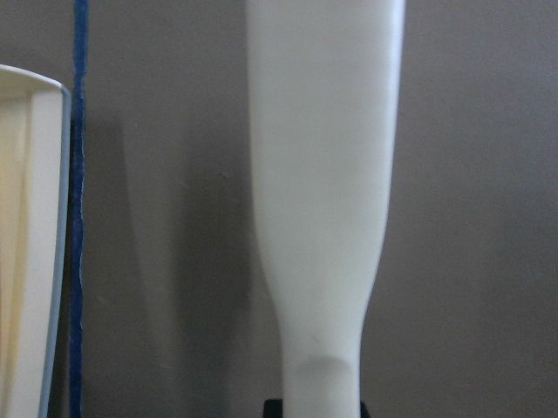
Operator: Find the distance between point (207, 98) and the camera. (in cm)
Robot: 29.3 cm
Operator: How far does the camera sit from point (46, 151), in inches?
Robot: 11.5 in
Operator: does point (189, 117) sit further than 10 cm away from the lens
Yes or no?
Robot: yes
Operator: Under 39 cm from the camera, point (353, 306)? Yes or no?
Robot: yes
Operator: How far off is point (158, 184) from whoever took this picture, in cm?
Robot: 30.1 cm
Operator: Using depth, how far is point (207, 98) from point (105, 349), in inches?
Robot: 8.3 in
